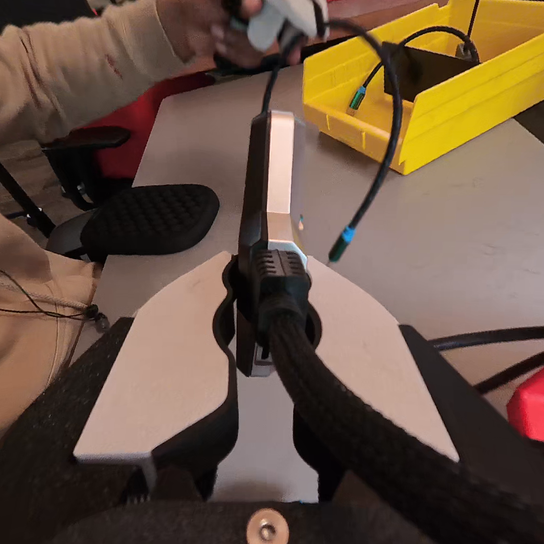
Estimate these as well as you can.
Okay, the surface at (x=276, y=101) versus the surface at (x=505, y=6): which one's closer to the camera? surface at (x=505, y=6)
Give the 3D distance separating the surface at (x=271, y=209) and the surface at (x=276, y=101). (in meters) 0.651
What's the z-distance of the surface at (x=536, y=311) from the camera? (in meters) 0.298
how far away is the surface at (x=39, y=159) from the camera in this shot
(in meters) 2.430
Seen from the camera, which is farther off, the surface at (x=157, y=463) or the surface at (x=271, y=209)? surface at (x=271, y=209)
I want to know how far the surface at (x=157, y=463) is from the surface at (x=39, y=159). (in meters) 2.938
